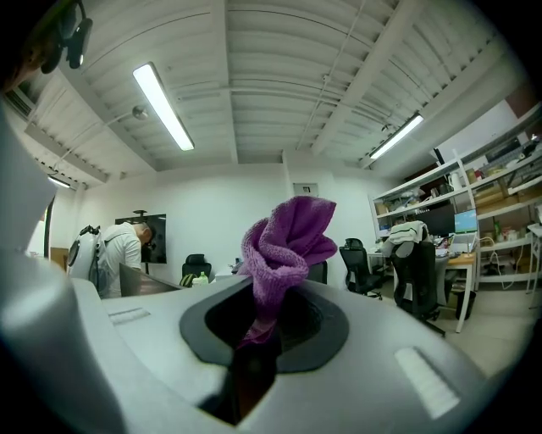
Question: If you measured straight from the point at <287, 152> to the point at <162, 232> with a ruler, what would you get?
a. 3.44 m
b. 2.33 m
Answer: b. 2.33 m

Question: If you measured straight from the point at <380, 195> to the point at <262, 195> with a ruler, what would you get?
a. 2.32 m
b. 4.46 m
c. 0.63 m
d. 1.21 m
Answer: a. 2.32 m

Question: If you measured straight from the point at <244, 215> to the point at <385, 228> with a ruler, what would you get?
a. 4.83 m
b. 8.47 m
c. 2.75 m
d. 14.84 m
Answer: c. 2.75 m

Question: Judge whether the point at <385, 228> lies more than 0.9 m away from the camera.
a. No
b. Yes
Answer: b. Yes

Question: What distance is the point at <162, 232> from the camera at?
a. 1.39 m
b. 2.75 m
c. 5.43 m
Answer: a. 1.39 m

Question: Check whether the point at <287, 152> lies at a greater depth than the point at <262, 113>.
a. Yes
b. No
Answer: a. Yes

Question: What's the depth to the point at <244, 215>?
a. 0.24 m
b. 1.97 m
c. 0.49 m
d. 0.98 m
Answer: b. 1.97 m

